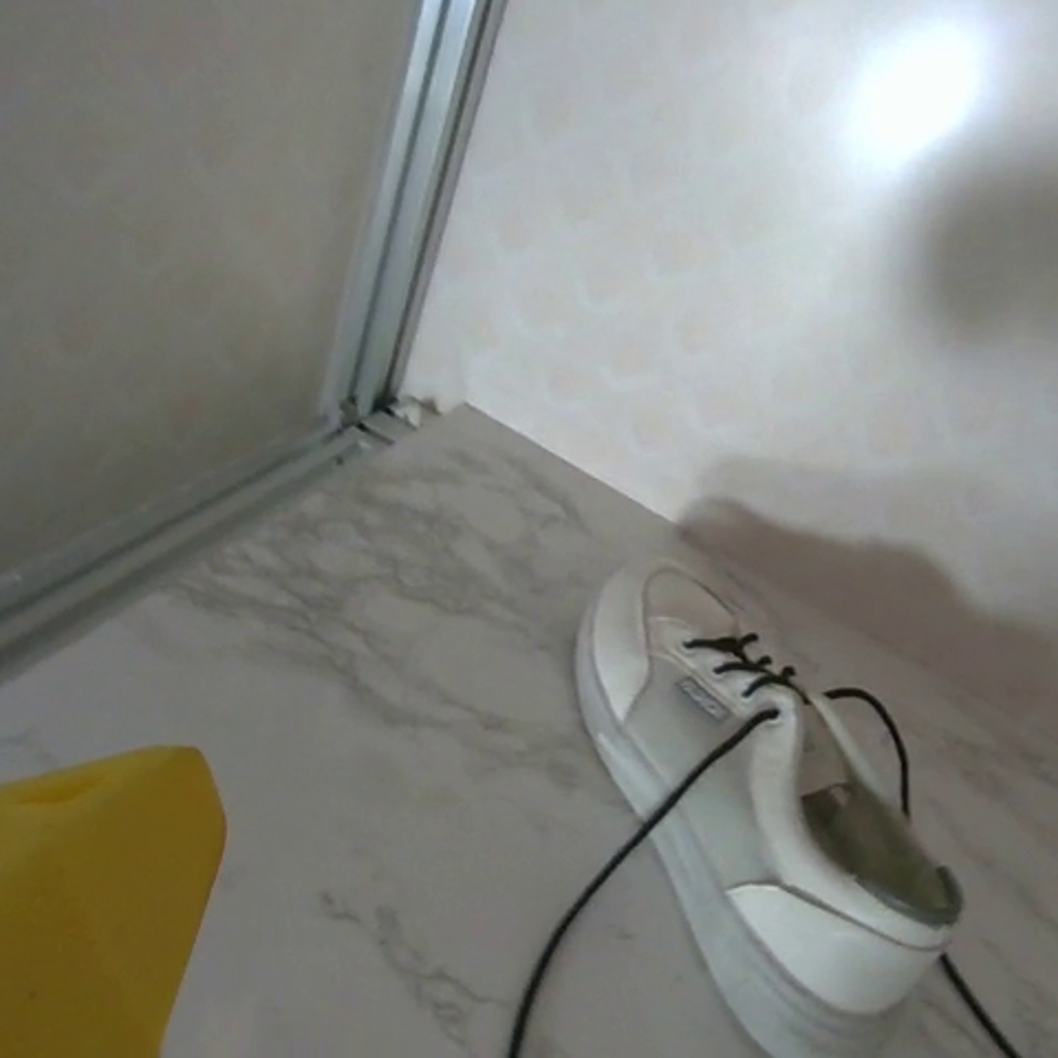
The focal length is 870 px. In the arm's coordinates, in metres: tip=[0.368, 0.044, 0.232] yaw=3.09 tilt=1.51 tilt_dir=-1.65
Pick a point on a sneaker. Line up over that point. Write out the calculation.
Sneaker: pixel (757, 816)
Spot straight below the gripper: below the image
Gap right in the image: about 0.109 m
Gap up in the image: about 0.146 m
Image right, in the arm's axes = (cos(yaw), sin(yaw)) = (cos(3.09), sin(3.09)) = (-0.999, 0.052)
Image up, in the arm's axes = (-sin(yaw), cos(yaw)) = (-0.052, -0.999)
Move = gap right * image right + gap up * image up = 0.109 * (-0.999, 0.052) + 0.146 * (-0.052, -0.999) = (-0.116, -0.140) m
New position = tip + move = (0.368, 0.044) + (-0.116, -0.140) = (0.252, -0.096) m
Length of the move = sqrt((-0.116)^2 + (-0.140)^2) = 0.182 m
Lined up before moving (within 0.02 m)? 0.182 >= 0.02, so no
